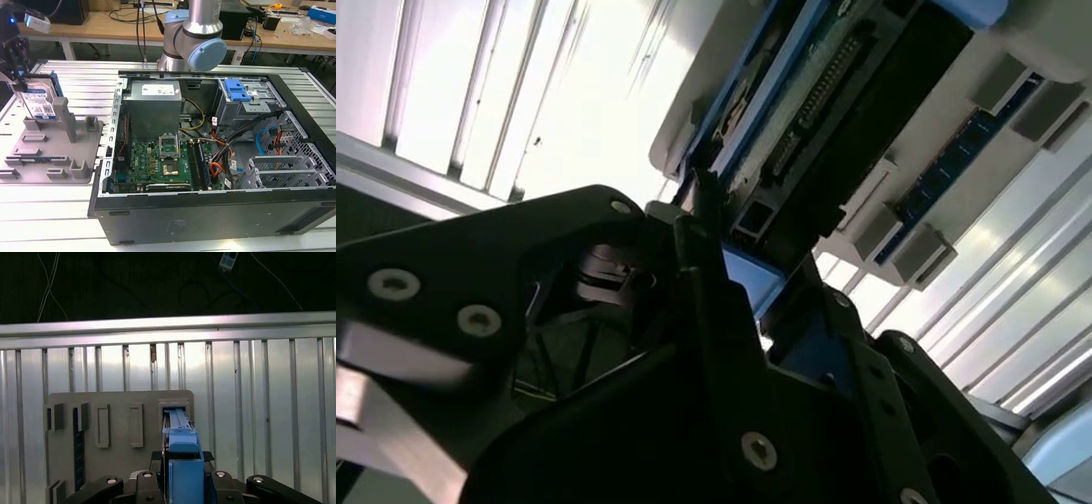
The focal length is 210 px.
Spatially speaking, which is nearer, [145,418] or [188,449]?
[188,449]

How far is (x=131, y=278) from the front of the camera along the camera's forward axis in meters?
1.146

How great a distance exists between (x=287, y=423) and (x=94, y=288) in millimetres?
1172

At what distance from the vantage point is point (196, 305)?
114.1 centimetres

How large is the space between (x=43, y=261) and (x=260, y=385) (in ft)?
4.458

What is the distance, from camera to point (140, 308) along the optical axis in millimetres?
1146

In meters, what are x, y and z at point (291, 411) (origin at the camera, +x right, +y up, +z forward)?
(0.177, -0.048, 0.297)

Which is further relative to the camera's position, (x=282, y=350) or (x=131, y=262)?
(x=131, y=262)

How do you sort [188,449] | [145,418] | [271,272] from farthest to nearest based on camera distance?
[271,272] > [145,418] > [188,449]

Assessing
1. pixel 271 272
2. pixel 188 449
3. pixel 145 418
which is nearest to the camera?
pixel 188 449

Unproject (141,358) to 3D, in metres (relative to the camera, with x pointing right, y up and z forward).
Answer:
(-0.039, 0.029, 0.302)

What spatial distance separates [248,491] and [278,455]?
0.223 meters

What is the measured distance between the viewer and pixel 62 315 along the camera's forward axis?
1151 mm

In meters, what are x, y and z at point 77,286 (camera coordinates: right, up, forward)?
(-0.504, 0.504, 1.151)

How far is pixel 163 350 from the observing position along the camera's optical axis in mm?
302

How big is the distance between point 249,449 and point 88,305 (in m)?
1.135

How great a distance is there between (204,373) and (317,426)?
17.8 cm

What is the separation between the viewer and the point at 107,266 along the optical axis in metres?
1.148

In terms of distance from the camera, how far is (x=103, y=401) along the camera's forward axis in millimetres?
291

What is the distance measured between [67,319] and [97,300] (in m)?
0.201

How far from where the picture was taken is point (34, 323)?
0.303 metres

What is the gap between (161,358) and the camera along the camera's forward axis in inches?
11.88
